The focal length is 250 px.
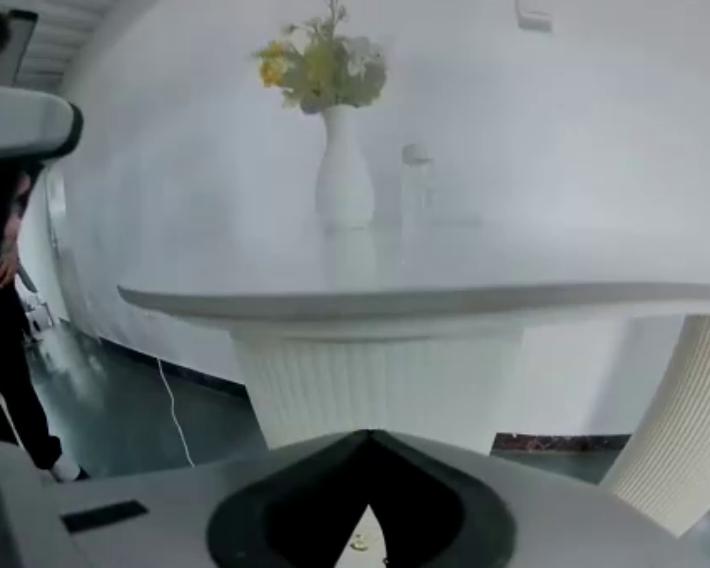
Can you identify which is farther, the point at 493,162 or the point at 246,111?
the point at 246,111

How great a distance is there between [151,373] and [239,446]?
0.908 metres

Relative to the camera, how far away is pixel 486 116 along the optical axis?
0.521 metres

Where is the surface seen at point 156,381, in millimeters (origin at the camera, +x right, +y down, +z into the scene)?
(-1120, 512, 1157)

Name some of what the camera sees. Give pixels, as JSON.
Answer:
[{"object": "ribbed pedestal", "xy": [361, 375]}]

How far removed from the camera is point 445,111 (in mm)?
552

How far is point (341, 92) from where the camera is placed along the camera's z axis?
358mm

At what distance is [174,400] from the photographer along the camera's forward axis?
101.7 centimetres

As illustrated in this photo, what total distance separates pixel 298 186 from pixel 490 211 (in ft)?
1.756

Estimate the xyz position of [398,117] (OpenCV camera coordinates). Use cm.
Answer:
(10.4, -43.1, 59.3)

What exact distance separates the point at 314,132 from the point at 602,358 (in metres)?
1.064

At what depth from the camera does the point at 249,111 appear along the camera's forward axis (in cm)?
71.8

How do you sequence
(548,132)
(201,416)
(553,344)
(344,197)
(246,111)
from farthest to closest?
(201,416)
(246,111)
(553,344)
(548,132)
(344,197)

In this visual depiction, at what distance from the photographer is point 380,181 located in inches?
25.68

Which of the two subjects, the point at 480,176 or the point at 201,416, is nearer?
the point at 480,176

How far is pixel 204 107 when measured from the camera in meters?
0.767

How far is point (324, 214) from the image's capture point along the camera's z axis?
1.384 ft

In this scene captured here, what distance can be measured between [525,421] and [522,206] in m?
0.675
